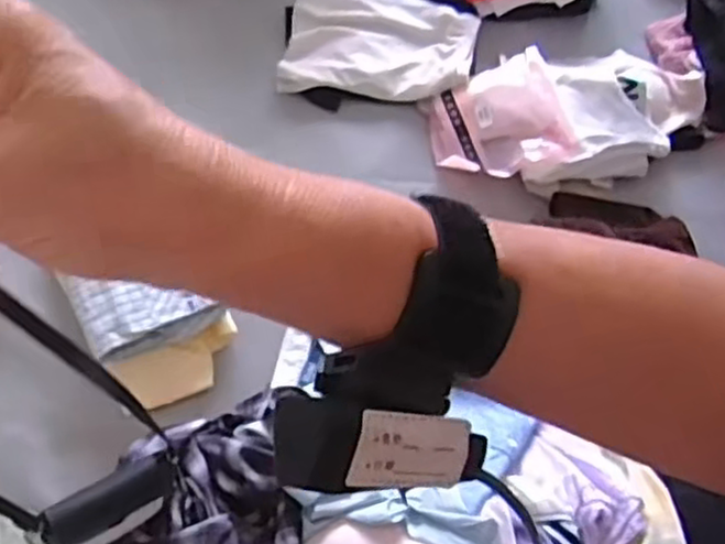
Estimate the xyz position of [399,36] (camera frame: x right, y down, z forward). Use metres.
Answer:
(0.052, -0.329, 1.109)

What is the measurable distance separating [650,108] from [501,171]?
0.766 ft

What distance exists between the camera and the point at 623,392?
0.28 meters

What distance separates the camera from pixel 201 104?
1037mm

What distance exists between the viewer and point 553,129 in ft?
3.34

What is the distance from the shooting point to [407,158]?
3.356 feet

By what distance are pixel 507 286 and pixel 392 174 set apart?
0.78 metres

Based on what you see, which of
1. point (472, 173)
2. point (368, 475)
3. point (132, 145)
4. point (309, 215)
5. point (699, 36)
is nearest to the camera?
point (132, 145)

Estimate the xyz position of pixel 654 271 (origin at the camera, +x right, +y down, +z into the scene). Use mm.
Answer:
(95, 0, 259)

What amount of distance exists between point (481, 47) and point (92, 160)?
1024 mm

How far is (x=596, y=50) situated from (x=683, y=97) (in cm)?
14.6

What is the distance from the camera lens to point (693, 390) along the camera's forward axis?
10.64 inches

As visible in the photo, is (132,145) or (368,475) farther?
(368,475)

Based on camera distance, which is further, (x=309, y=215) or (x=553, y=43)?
(x=553, y=43)

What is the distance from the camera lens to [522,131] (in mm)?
1013

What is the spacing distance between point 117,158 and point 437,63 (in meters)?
0.95

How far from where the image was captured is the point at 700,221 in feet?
3.53

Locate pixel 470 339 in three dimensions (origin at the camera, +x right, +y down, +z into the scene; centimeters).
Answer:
(3.3, 2.1, 23.9)

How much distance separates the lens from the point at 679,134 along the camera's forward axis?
1.08m

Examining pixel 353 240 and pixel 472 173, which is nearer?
pixel 353 240

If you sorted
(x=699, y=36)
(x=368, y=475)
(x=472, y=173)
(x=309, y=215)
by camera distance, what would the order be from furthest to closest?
(x=699, y=36) → (x=472, y=173) → (x=368, y=475) → (x=309, y=215)

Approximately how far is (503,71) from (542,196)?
0.18 m

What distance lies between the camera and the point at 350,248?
223 millimetres
